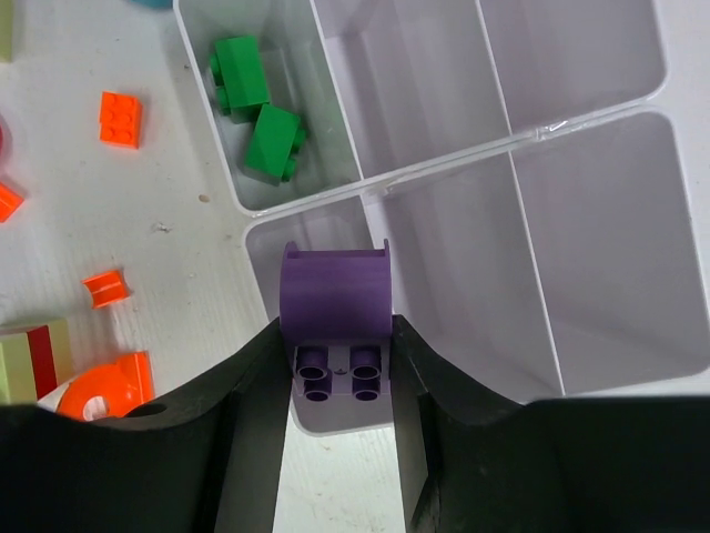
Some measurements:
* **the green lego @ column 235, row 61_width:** 0.025 meters
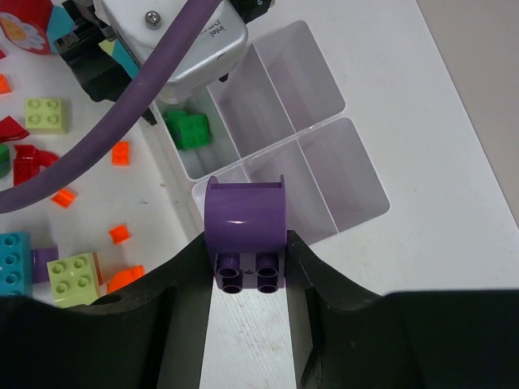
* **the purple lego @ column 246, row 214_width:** 0.032 meters
